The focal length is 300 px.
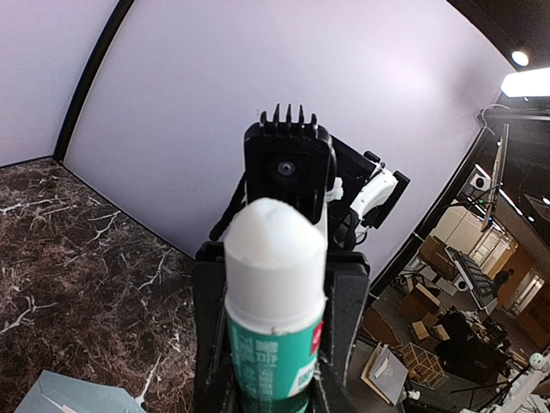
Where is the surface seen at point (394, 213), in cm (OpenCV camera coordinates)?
(32.5, 1.5, 71.5)

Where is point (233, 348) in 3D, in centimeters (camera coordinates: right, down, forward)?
(-0.8, 3.4, 6.6)

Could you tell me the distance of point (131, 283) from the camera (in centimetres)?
53.2

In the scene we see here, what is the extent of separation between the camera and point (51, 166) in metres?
0.67

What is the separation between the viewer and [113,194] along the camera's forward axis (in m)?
0.79

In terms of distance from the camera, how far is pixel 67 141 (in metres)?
0.75

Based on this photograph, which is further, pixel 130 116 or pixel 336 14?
pixel 130 116

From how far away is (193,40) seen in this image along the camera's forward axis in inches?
25.54

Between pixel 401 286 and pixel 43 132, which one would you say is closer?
pixel 43 132

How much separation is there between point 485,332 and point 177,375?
376.4cm

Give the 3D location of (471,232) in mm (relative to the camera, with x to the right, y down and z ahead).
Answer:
(2989, 365, 3617)

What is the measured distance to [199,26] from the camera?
637 millimetres

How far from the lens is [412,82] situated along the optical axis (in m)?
0.62

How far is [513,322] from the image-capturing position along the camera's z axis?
3467 mm

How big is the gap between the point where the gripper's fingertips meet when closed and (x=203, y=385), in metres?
0.03

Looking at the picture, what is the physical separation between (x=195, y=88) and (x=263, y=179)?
0.64 metres

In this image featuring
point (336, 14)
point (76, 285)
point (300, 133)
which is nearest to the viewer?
point (300, 133)

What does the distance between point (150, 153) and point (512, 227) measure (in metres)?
5.63

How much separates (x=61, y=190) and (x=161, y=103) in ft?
1.13

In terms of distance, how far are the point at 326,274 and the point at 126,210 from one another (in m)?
0.78

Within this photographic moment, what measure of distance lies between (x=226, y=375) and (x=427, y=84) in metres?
0.76

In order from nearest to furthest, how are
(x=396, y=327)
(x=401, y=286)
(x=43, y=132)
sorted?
1. (x=43, y=132)
2. (x=396, y=327)
3. (x=401, y=286)

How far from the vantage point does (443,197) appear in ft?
2.21

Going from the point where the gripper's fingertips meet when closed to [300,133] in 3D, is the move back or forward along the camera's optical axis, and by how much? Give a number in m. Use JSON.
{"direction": "forward", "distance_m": 0.026}

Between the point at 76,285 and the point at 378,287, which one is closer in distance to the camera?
the point at 76,285

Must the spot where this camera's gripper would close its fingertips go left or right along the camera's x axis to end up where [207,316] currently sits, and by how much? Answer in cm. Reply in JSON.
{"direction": "left", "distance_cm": 3.0}

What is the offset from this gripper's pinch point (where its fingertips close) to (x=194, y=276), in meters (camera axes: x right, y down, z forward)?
(-0.040, -0.019, 0.052)
